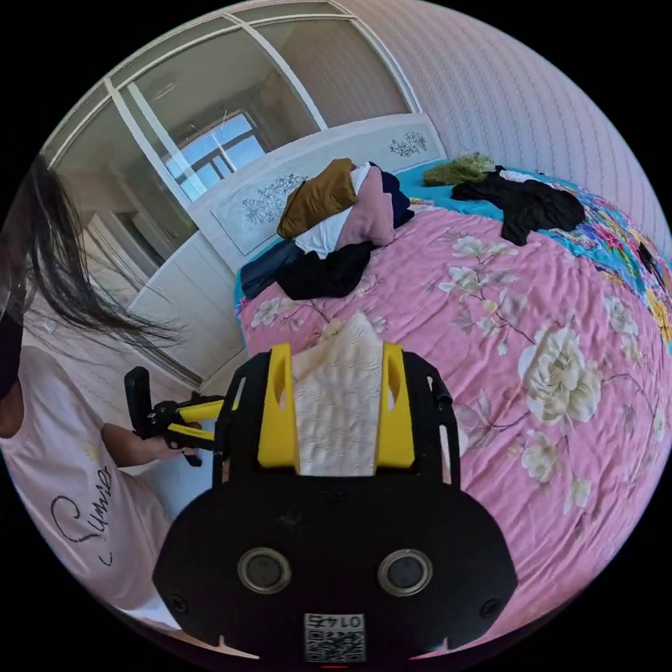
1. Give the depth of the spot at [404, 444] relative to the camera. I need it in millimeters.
63 mm
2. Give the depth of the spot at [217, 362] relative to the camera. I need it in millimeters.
1417 mm
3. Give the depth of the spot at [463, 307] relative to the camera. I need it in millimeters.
312 mm
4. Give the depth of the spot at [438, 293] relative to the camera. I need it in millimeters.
350 mm
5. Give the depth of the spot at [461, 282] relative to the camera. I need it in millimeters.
342 mm
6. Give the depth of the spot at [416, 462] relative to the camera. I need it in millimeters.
57 mm
